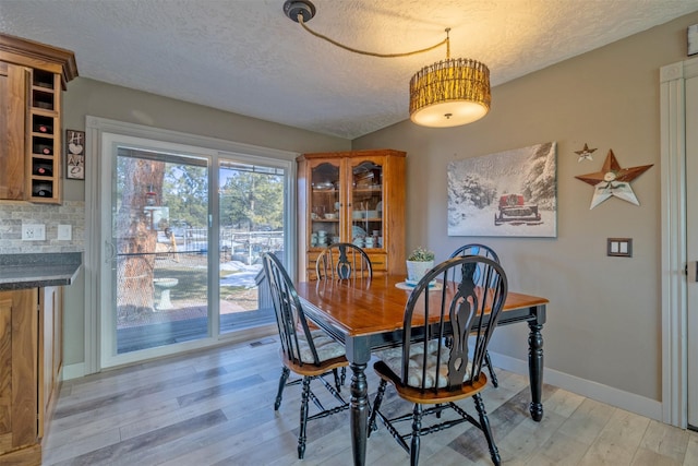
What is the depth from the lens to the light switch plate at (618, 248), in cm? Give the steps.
Edges: (606, 247), (632, 247)
Physical span parallel to the image plane ≈ 16.1 cm
Span in pixels = 632 − 606 = 26 px
Focal length ≈ 320 px
Distance = focal length × physical span ÷ span in pixels = 320 × 16.1 ÷ 26 = 198.2 cm
